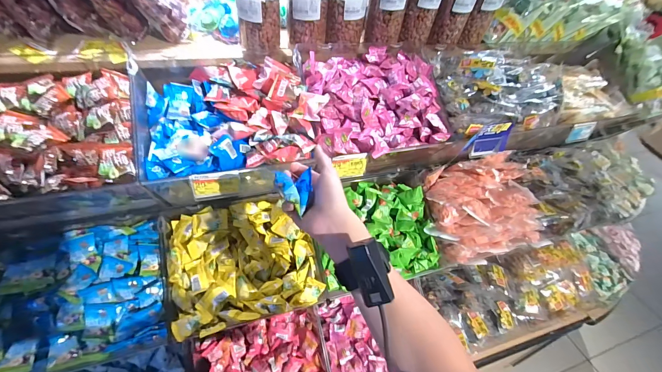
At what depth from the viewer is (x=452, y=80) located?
664mm

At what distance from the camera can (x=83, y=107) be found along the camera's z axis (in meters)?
0.49

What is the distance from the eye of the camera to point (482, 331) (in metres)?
0.82

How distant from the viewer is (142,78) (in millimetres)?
549

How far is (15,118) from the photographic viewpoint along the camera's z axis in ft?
1.49

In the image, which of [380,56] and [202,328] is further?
[380,56]

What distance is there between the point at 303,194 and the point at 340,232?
0.07 m

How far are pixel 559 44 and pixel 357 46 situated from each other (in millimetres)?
640

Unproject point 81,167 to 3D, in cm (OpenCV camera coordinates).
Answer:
(-38.8, -2.9, 46.1)

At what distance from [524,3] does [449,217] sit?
55.9cm

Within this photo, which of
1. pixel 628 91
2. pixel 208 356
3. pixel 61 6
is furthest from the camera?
pixel 628 91

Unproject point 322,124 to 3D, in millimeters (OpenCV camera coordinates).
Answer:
(-17, -117, 564)

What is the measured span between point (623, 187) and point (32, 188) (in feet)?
4.85

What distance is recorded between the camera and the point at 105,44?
58.3 centimetres

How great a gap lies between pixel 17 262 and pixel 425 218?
0.83m

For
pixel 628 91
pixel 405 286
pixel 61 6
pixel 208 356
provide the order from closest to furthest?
pixel 405 286, pixel 61 6, pixel 208 356, pixel 628 91

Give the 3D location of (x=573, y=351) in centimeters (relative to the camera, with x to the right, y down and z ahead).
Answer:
(112.5, 76.7, 137.4)

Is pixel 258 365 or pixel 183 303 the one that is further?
pixel 258 365

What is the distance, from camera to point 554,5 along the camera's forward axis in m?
0.74

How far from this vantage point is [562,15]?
0.77m

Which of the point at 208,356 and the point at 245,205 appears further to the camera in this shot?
the point at 208,356

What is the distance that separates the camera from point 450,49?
74.0 cm

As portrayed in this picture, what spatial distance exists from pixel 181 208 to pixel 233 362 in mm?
420
